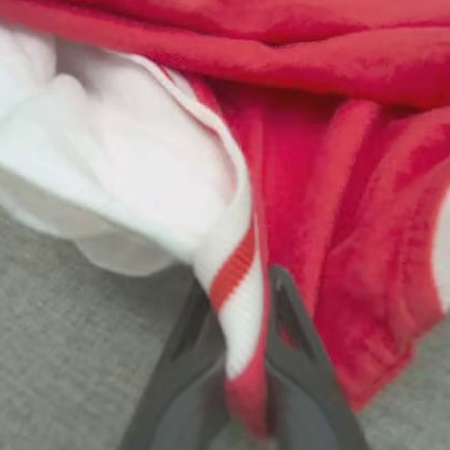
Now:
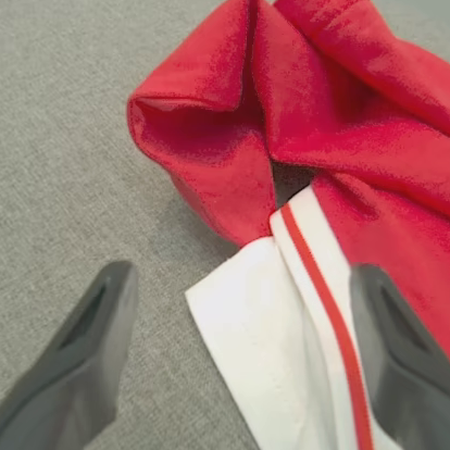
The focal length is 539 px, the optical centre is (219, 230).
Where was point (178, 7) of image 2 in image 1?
out of view
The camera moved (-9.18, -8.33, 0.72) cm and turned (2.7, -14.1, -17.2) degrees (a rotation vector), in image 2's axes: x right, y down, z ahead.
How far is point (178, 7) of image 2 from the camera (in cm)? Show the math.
Same point in image 1: out of view, so can't triangulate
Depth by eye ≈ 31.8 cm
